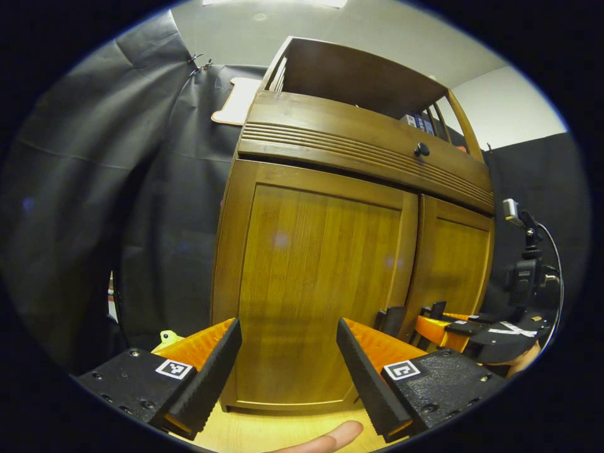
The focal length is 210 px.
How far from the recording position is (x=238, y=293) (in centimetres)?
21.1

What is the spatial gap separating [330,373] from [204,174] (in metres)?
0.69

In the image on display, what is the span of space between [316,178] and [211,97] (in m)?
0.72

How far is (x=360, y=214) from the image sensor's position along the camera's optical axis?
249 millimetres

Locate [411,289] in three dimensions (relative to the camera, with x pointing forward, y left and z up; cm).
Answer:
(25.4, -16.5, -10.5)

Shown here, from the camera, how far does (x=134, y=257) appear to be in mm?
434

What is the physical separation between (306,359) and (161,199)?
62.7cm

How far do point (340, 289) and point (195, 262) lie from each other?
1.701ft

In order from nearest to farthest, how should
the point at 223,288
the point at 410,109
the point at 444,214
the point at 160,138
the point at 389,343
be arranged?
the point at 389,343, the point at 223,288, the point at 444,214, the point at 160,138, the point at 410,109

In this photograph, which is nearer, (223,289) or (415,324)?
(223,289)

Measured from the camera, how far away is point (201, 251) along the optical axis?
58.2 cm

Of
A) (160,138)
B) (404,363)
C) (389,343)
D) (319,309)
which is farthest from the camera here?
(160,138)

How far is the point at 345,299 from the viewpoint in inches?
9.47

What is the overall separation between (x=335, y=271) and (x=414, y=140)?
0.915 ft

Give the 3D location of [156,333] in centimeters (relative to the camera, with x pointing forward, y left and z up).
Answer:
(48.1, 51.4, -43.7)

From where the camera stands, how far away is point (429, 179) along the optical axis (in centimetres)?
27.0

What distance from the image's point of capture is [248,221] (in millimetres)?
220

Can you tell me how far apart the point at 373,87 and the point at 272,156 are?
1.946 ft

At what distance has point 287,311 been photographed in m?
0.23

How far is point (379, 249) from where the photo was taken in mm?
251

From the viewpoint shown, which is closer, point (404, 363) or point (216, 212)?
point (404, 363)

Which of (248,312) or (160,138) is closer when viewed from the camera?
(248,312)

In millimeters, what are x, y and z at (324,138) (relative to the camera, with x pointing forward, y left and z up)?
(248, -32, 135)
